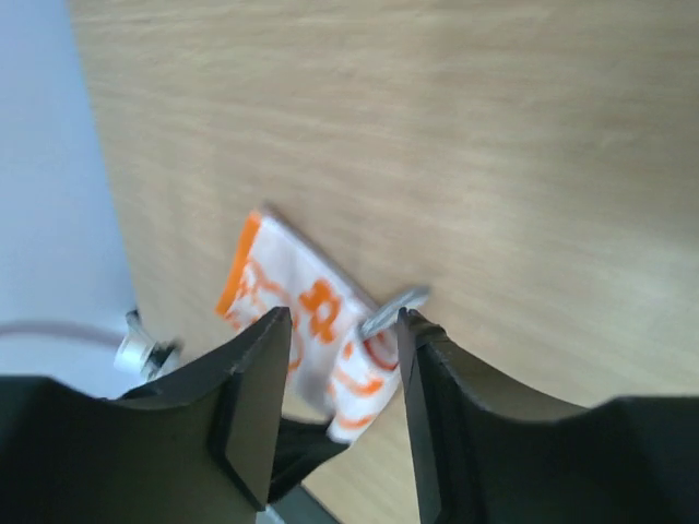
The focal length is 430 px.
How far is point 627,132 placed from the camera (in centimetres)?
17.2

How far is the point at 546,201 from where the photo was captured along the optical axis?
0.666ft

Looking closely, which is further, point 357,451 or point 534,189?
point 357,451

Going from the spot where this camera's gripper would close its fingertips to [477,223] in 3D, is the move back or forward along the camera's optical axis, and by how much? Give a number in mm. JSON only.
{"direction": "forward", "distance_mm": 83}

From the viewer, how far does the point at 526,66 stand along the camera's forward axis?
0.621 ft

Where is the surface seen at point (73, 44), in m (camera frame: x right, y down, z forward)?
(-0.400, -0.313, 0.609)

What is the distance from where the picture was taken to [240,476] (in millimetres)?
86

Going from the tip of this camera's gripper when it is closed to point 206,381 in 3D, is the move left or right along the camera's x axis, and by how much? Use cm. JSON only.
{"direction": "left", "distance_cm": 2.4}

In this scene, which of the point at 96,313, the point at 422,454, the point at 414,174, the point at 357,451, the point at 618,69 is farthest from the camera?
the point at 96,313

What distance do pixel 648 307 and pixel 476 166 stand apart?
102 millimetres

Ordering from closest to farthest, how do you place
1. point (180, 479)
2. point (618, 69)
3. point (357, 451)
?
point (180, 479), point (618, 69), point (357, 451)

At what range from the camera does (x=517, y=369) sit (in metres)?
0.247

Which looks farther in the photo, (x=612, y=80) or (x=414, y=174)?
(x=414, y=174)

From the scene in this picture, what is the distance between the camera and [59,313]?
0.734 metres

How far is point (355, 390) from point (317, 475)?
0.710ft

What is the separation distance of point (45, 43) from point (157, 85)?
29.7 centimetres

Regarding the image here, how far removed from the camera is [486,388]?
78mm

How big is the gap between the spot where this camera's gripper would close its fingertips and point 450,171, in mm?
123

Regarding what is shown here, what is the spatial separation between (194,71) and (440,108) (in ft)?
0.849

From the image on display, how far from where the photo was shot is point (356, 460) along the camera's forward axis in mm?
408

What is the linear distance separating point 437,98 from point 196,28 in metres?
0.247

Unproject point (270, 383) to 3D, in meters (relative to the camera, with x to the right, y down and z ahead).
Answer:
(-0.021, 0.032, 0.113)

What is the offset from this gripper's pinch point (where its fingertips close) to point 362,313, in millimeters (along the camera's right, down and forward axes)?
(11, 21, 169)

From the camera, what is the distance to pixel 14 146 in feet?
1.989

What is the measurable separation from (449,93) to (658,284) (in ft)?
0.432

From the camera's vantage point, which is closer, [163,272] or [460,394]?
[460,394]

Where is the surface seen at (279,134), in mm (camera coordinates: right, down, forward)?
(-55, -97, 327)
